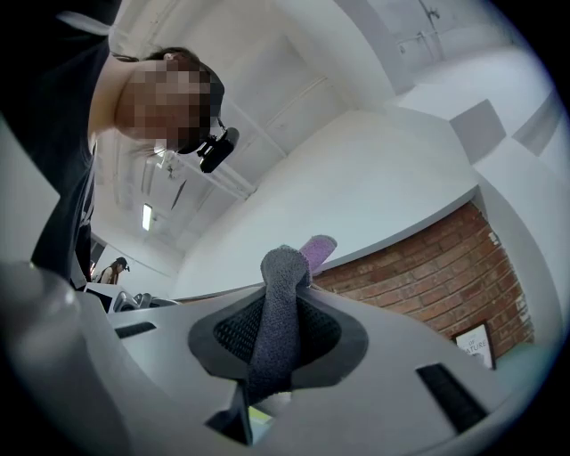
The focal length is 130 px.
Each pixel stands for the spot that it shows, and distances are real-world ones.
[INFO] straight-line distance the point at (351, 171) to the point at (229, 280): 1.40 m
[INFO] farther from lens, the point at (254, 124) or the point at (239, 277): the point at (254, 124)
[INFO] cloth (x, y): (277, 307)
